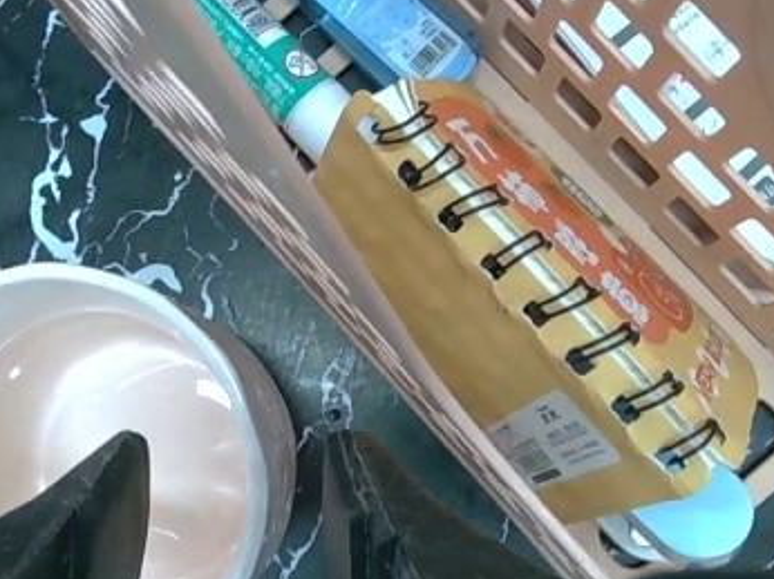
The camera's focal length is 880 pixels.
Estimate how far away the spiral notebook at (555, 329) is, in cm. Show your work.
Real span ≈ 10.2 cm
Edges: (353, 102), (699, 489)
Span in pixels = √((699 − 353)² + (489 − 102)²) = 519 px
Depth = focal length × real span ÷ span in pixels = 880 × 10.2 ÷ 519 = 17.3 cm
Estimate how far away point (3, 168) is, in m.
0.268
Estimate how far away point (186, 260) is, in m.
0.260
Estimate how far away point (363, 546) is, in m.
0.101
